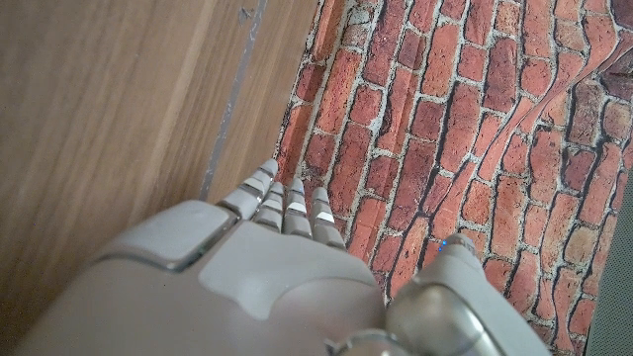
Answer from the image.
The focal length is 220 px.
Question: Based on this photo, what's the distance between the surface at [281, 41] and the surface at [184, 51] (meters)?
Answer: 0.225m

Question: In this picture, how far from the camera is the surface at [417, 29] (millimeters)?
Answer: 512mm

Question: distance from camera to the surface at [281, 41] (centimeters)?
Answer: 33.8cm

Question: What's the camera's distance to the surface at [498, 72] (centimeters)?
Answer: 49.0cm

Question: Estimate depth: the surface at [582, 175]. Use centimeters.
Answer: 51.9cm

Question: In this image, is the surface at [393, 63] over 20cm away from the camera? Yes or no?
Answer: Yes

